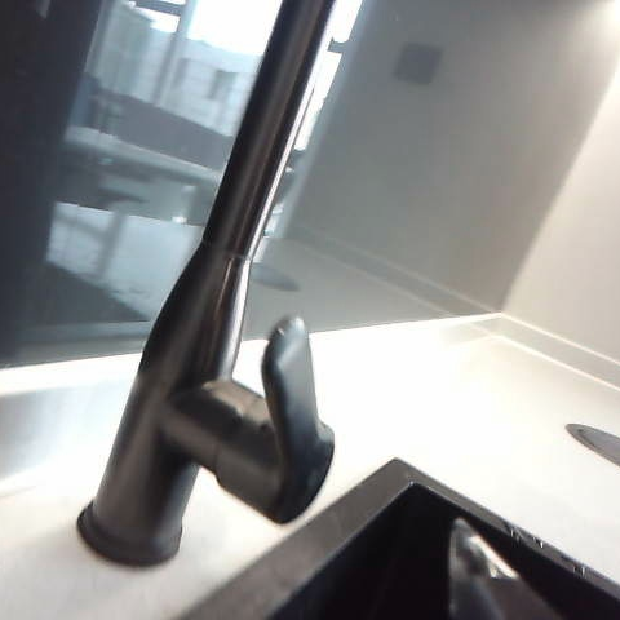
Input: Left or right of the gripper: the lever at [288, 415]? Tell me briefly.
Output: Right, I think.
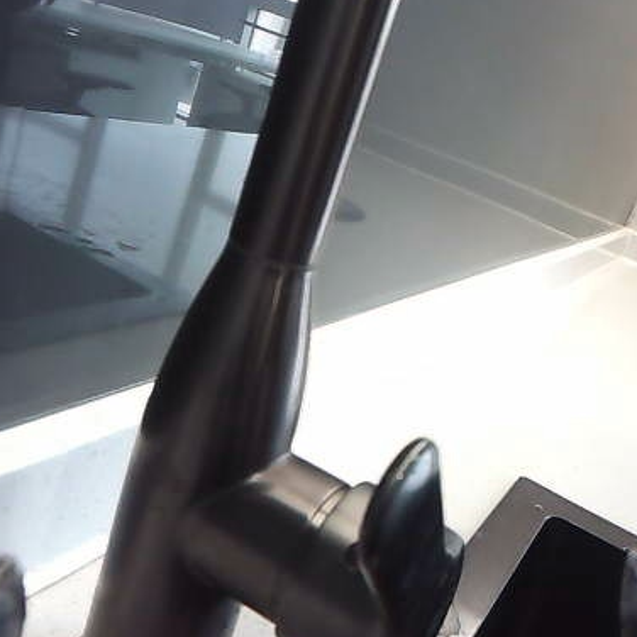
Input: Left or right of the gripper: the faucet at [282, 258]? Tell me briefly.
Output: Left, I think.
